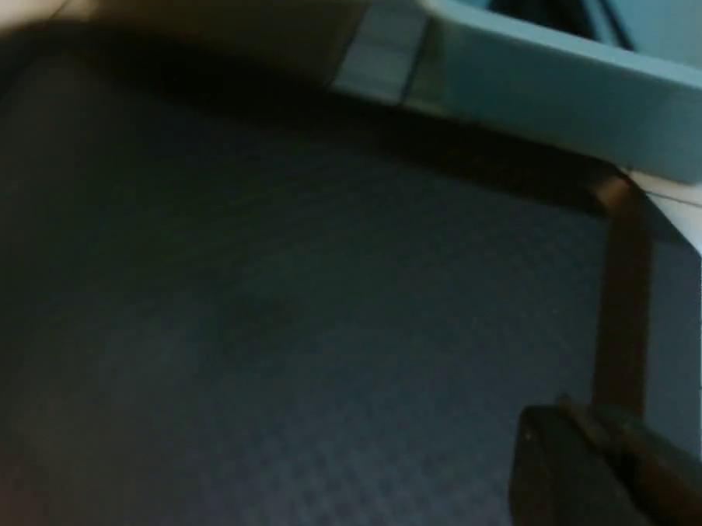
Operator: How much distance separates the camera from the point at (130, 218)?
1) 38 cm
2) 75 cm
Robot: 1)
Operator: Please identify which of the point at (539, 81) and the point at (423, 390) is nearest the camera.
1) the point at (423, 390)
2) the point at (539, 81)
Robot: 1)
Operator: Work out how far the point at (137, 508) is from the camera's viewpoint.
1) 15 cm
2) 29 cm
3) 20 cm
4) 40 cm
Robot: 2)
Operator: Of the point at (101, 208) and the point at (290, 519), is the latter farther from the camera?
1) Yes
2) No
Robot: 2)
